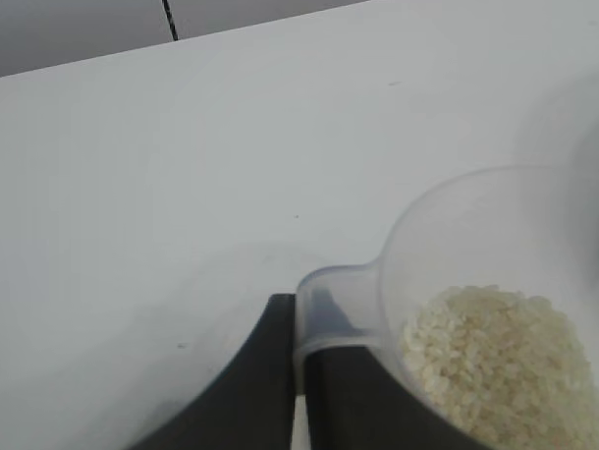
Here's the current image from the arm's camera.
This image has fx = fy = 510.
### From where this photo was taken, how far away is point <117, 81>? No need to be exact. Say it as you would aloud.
Thirty-three centimetres.

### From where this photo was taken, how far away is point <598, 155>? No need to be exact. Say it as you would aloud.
Twenty-three centimetres.

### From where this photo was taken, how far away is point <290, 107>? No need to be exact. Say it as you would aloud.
Twenty-nine centimetres.

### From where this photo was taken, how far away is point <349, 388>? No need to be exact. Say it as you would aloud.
Eight centimetres.

